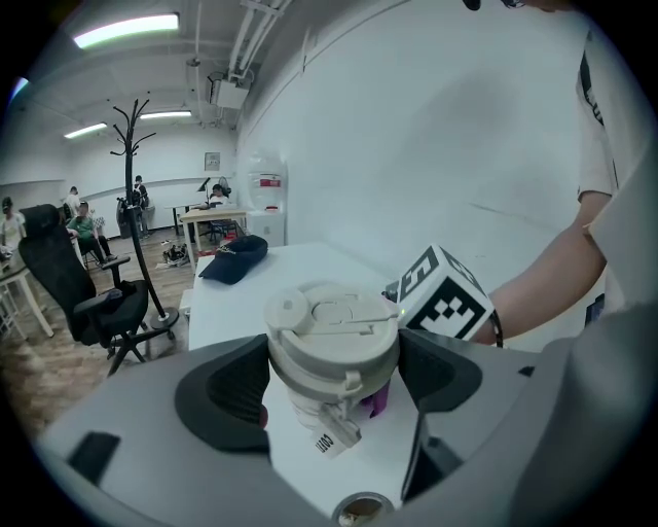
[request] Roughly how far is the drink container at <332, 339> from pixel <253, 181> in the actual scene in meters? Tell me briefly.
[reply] About 1.379 m.
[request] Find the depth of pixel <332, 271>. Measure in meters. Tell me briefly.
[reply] Around 0.556 m.
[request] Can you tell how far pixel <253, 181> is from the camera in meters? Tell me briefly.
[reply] 1.093 m, roughly.
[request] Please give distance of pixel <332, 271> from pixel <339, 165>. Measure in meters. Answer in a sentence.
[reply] That's roughly 0.540 m.
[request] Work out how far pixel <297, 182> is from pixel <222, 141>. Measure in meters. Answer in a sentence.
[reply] I get 4.762 m.
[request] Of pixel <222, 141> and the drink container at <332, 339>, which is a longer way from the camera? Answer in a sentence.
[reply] It's pixel <222, 141>.
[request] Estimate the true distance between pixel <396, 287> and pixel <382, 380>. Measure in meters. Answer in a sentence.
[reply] I get 0.120 m.
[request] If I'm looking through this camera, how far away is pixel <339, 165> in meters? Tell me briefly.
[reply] Roughly 0.703 m from the viewpoint.
